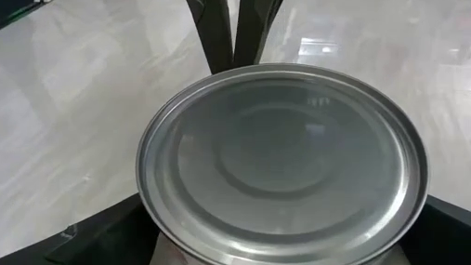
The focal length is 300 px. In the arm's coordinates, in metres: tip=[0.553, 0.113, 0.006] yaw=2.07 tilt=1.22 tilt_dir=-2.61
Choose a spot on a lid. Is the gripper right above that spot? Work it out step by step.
Lid: at (283, 160)
Where the gripper would land: (282, 203)
Error right in the image ~ 0.001 m
Error up in the image ~ 0.000 m
Image right, in the arm's axes = (cos(yaw), sin(yaw)) = (cos(2.07), sin(2.07)) = (-0.479, 0.878)
Image up, in the arm's axes = (-sin(yaw), cos(yaw)) = (-0.878, -0.479)
Move = error right * image right + error up * image up = 0.001 * (-0.479, 0.878) + 0.000 * (-0.878, -0.479) = (0.000, 0.001) m
New position = tip + move = (0.553, 0.113) + (0.000, 0.001) = (0.553, 0.114) m
Length of the move = sqrt(0.000**2 + 0.001**2) = 0.001 m
Lined up (within 0.02 m)? 0.001 < 0.02, so yes
